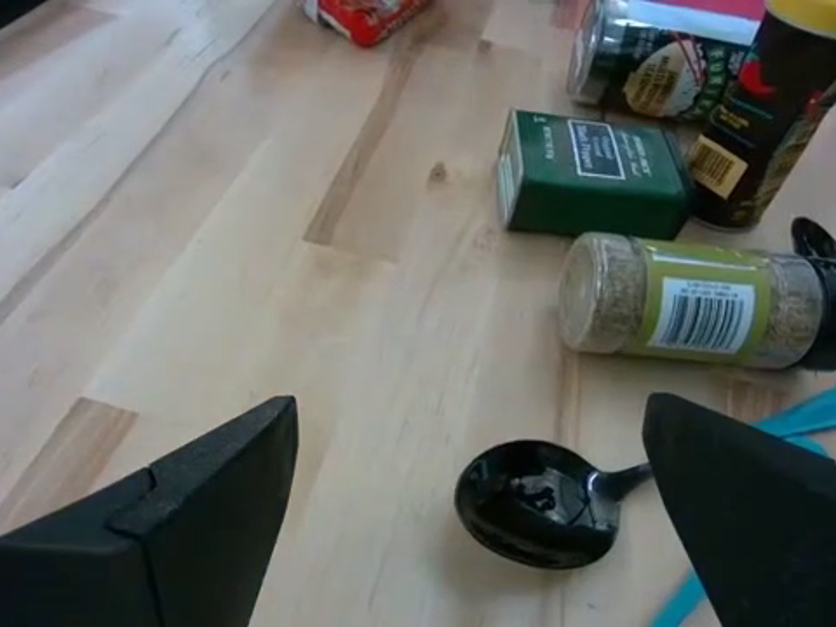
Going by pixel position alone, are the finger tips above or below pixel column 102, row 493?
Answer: In the photo, the finger tips are above pixel column 102, row 493.
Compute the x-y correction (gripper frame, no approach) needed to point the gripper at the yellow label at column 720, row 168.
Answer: Move 13.0 centimetres right and 3.2 centimetres up to align with the yellow label at column 720, row 168.
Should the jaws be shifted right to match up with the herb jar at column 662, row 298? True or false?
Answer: true
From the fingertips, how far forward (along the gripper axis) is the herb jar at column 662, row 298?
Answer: 8.9 centimetres in the pointing direction.
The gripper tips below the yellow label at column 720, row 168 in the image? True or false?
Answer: True.
